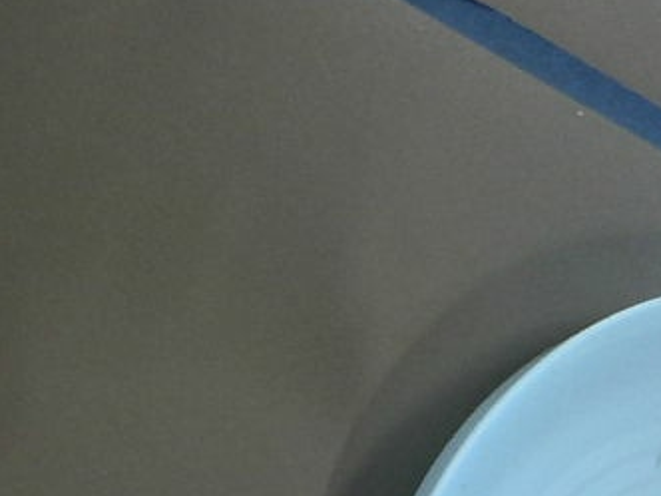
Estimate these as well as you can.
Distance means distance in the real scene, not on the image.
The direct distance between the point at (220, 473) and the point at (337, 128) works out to 79 mm.
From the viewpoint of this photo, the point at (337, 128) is 205 mm away.
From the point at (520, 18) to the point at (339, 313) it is 83 mm.
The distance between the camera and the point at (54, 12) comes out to 182 mm.
